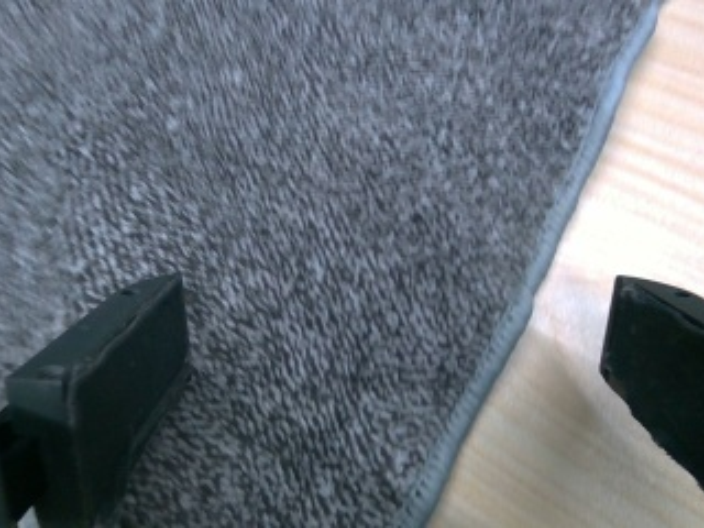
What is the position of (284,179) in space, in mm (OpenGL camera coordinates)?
(-15, 19, -110)

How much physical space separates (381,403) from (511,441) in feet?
0.109

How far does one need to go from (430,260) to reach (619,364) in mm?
39

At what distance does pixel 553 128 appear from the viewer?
4.53 inches

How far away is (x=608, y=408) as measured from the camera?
0.104 metres

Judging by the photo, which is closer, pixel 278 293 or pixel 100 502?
pixel 100 502

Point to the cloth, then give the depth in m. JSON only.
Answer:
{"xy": [249, 221], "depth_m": 0.105}

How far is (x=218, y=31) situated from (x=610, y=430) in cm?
14.1

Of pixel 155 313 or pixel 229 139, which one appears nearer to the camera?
pixel 155 313

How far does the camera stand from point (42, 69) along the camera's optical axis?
0.132 m

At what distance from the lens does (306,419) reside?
0.089 m

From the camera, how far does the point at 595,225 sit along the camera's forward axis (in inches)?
4.75

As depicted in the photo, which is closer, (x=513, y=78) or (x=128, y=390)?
(x=128, y=390)

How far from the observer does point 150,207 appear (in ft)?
0.352

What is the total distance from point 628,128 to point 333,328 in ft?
0.333

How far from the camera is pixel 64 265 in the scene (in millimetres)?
102

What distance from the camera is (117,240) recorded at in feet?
0.341

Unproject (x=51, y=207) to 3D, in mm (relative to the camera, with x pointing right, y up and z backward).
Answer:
(-69, 13, -109)
